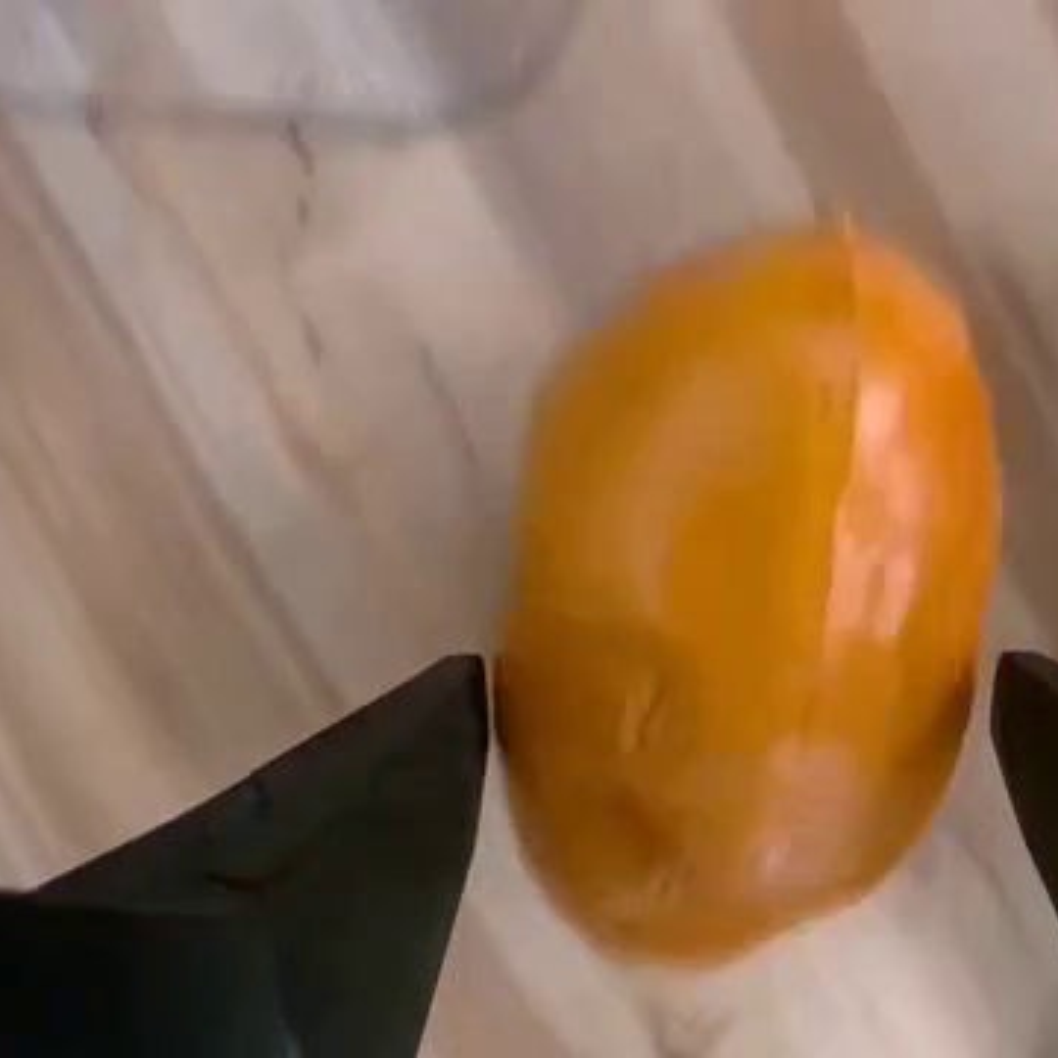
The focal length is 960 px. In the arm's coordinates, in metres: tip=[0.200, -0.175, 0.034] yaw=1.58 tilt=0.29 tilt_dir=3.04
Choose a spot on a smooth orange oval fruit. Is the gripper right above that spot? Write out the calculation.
Smooth orange oval fruit: pixel (745, 589)
Where the gripper would land: (758, 697)
Offset right in the image ~ -0.004 m
Offset up in the image ~ 0.015 m
Image right, in the arm's axes = (cos(yaw), sin(yaw)) = (cos(1.58), sin(1.58)) = (-0.009, 1.000)
Image up, in the arm's axes = (-sin(yaw), cos(yaw)) = (-1.000, -0.009)
Move = offset right * image right + offset up * image up = -0.004 * (-0.009, 1.000) + 0.015 * (-1.000, -0.009) = (-0.015, -0.004) m
Target = tip + move = (0.200, -0.175) + (-0.015, -0.004) = (0.185, -0.179) m
Length of the move = sqrt((-0.015)**2 + (-0.004)**2) = 0.016 m
Lined up (within 0.02 m)? 0.016 < 0.02, so yes
